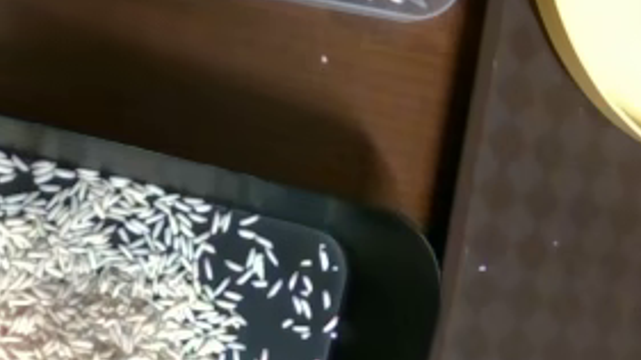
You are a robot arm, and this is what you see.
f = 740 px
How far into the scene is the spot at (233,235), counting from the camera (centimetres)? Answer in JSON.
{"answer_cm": 23.1}
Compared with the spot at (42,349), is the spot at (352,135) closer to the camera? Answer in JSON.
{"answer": false}
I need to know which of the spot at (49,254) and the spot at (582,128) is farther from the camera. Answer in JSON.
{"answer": "spot at (582,128)"}
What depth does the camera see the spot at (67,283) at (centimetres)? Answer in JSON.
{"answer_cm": 20.9}
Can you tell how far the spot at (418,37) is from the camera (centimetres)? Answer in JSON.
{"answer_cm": 25.7}
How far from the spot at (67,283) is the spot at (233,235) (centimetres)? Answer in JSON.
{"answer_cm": 5.4}
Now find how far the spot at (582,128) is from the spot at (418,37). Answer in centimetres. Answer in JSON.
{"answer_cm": 7.1}
